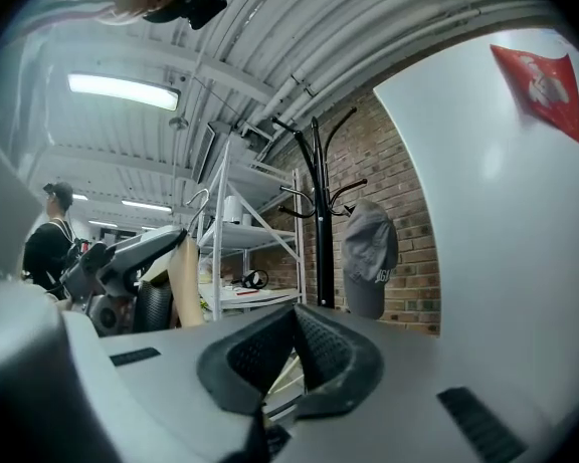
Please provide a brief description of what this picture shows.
The picture shows a wide-angle view from a gripper in an indoor workspace with a brick wall, a black coat stand holding a grey cap, white metal shelving, and a person standing at the left.
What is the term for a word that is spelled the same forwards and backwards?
Such a word is called a palindrome.
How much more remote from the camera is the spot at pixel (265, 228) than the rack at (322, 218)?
About 21.1 inches.
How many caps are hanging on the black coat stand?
One cap.
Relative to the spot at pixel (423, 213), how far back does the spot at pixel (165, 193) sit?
About 97.1 inches.
